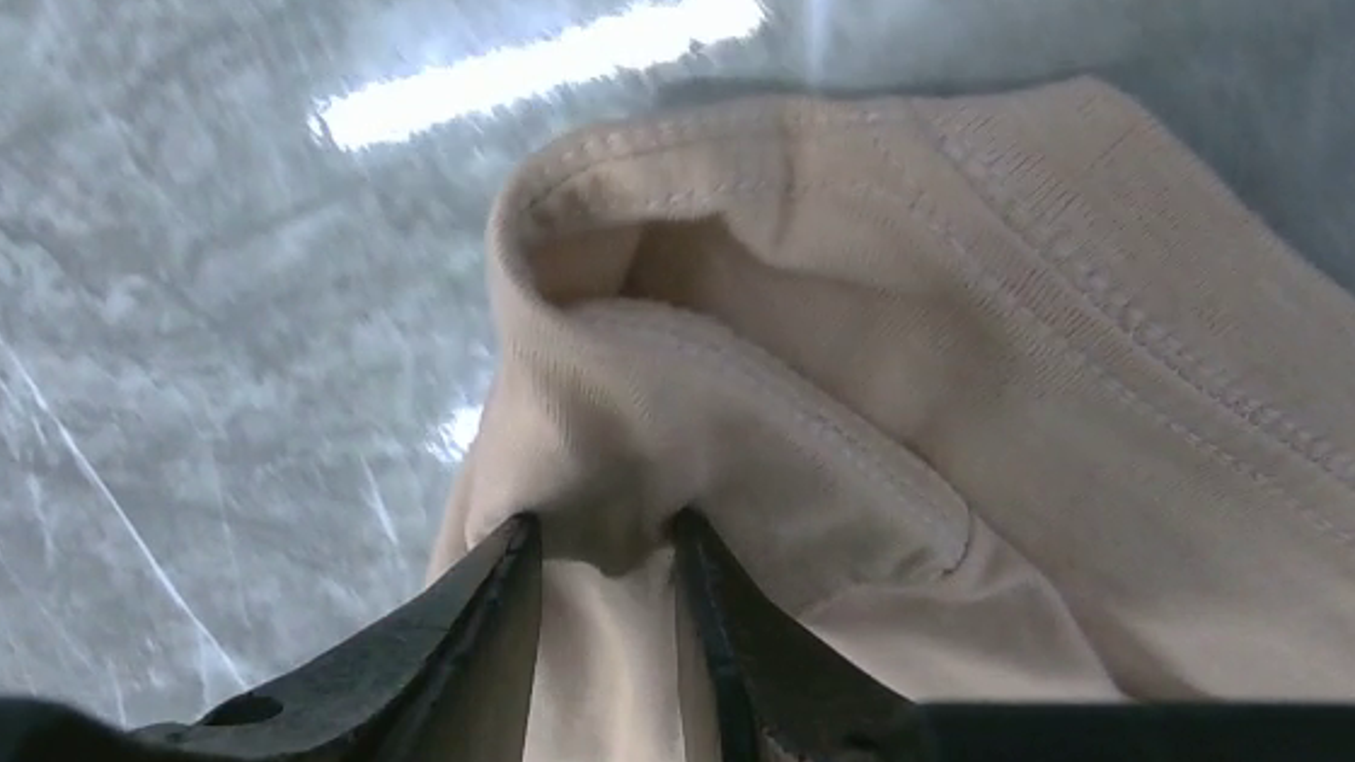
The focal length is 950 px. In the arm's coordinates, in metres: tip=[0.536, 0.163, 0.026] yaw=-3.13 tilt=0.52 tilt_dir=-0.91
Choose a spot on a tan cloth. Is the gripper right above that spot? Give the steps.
Tan cloth: pixel (1015, 410)
Going straight down, the gripper lands at: (604, 536)
Gap right in the picture ≈ 0.056 m
Gap up in the picture ≈ 0.028 m
Picture right, in the arm's axes = (cos(yaw), sin(yaw)) = (cos(-3.13), sin(-3.13)) = (-1.000, -0.012)
Picture up, in the arm's axes = (-sin(yaw), cos(yaw)) = (0.012, -1.000)
Move = gap right × picture right + gap up × picture up = 0.056 × (-1.000, -0.012) + 0.028 × (0.012, -1.000) = (-0.056, -0.029) m
New position = tip + move = (0.536, 0.163) + (-0.056, -0.029) = (0.480, 0.134) m
Length of the move = √((-0.056)² + (-0.029)²) = 0.063 m
Lined up (within 0.02 m)? 0.063 ≥ 0.02, so no
